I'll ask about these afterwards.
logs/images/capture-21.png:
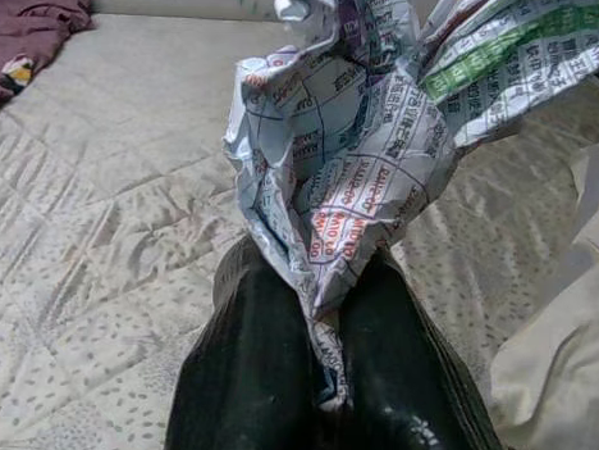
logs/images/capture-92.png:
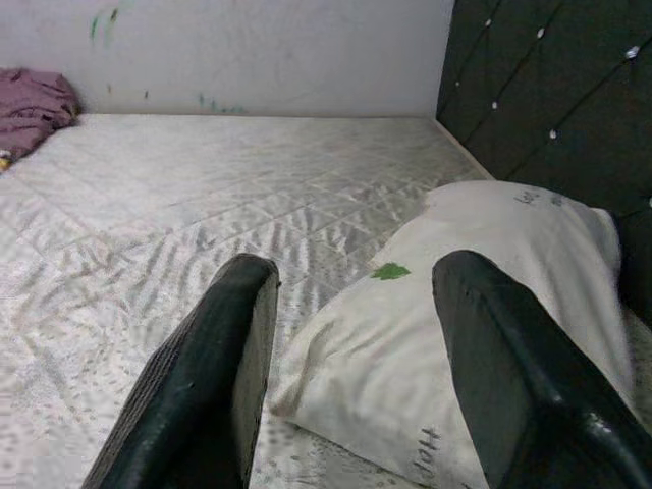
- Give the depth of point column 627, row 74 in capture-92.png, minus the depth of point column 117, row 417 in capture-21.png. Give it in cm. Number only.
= 20.1
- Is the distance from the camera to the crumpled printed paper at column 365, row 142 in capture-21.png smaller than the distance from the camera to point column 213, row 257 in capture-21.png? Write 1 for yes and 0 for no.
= 1
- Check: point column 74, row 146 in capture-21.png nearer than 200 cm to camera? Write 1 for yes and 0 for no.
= 1
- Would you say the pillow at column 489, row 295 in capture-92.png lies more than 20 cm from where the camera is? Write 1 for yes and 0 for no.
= 0
